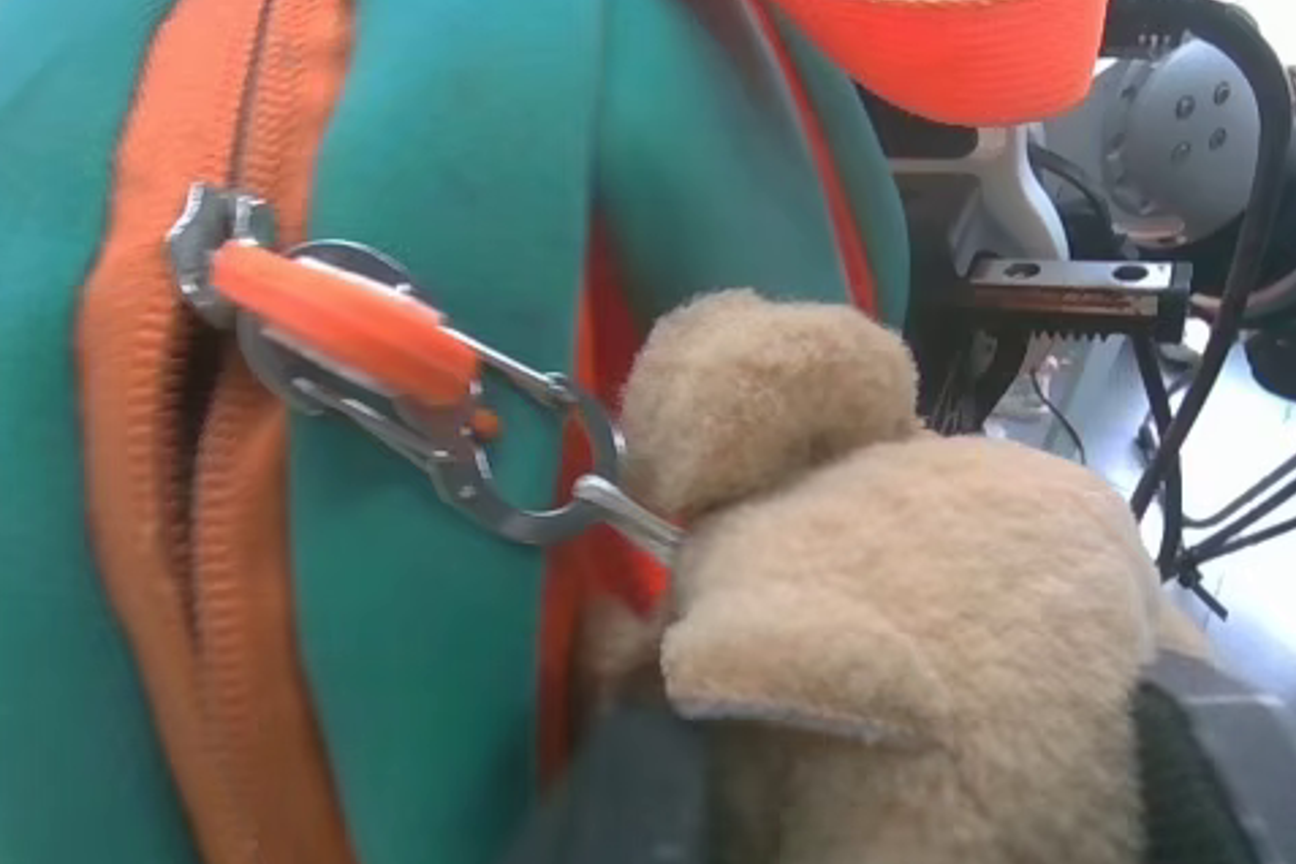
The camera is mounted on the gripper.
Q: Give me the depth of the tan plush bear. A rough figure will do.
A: 3 inches.
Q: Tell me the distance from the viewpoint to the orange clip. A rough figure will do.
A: 3 inches.
